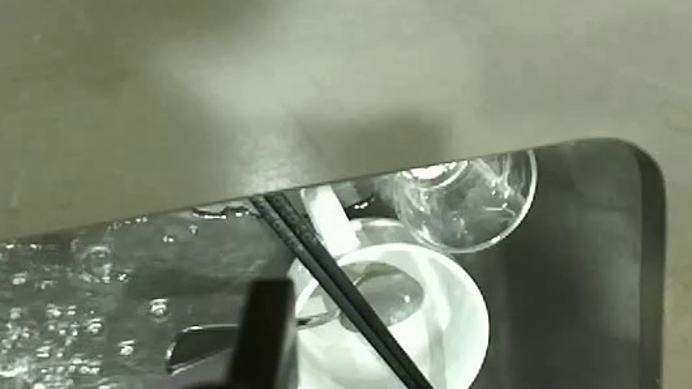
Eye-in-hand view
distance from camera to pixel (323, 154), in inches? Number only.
13.3
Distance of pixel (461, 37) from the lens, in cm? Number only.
33.7
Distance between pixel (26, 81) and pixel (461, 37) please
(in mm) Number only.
145
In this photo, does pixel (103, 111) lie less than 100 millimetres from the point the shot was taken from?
No.
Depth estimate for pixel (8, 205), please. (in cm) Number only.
31.8
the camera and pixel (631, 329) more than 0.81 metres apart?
No.
